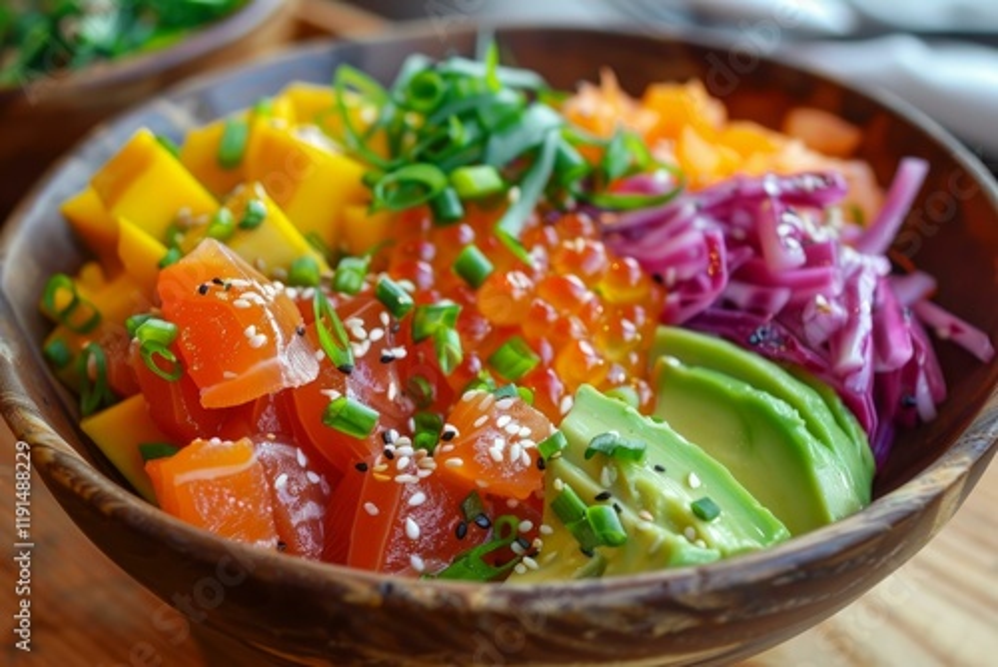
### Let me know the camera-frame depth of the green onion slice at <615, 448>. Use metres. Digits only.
0.308

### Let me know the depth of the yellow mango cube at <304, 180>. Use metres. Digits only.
0.379

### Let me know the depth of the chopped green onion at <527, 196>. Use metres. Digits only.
0.379

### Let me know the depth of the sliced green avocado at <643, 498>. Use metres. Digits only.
0.304

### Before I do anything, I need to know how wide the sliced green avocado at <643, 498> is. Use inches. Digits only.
1.1

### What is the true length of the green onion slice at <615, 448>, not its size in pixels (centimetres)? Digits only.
1.1

